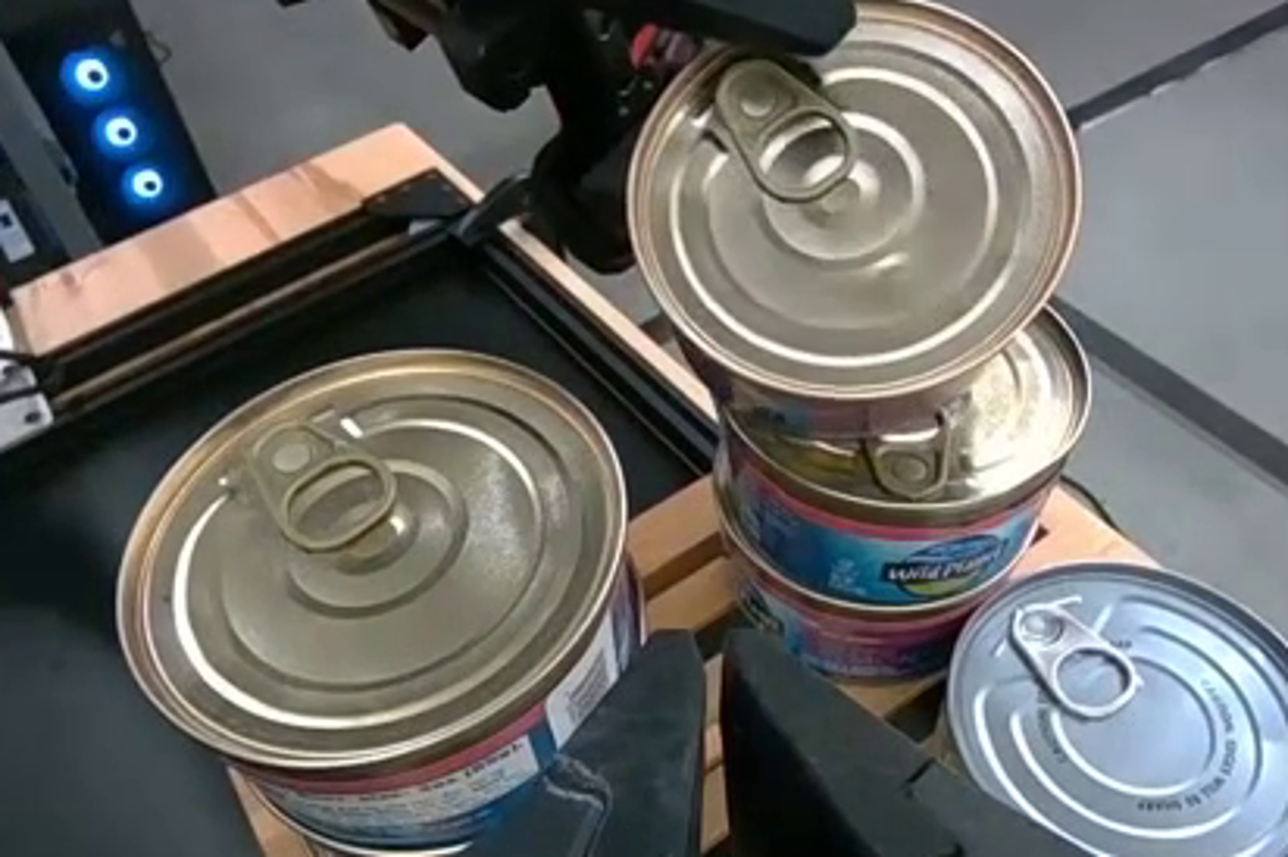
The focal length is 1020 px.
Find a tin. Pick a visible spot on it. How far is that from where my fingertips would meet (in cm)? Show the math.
Where the fingertips would meet: pixel (730, 684), depth ≈ 10.9 cm
Tin: pixel (855, 176), depth ≈ 19.9 cm
Forward = object depth - fingertip depth = 19.9 - 10.9 = 9.0 cm
Right of the fingertips ≈ 3.3 cm
Down from the fingertips ≈ -8.4 cm
Total distance = √(forward² + right² + down²) = √(9.0² + 3.3² + (-8.4)²) = 12.7 cm
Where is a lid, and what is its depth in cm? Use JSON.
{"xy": [1139, 708], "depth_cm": 23.7}
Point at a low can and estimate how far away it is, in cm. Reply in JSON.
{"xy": [861, 642], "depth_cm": 26.0}
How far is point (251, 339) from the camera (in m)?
0.664
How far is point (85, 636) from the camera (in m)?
0.529
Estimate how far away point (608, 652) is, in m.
0.167
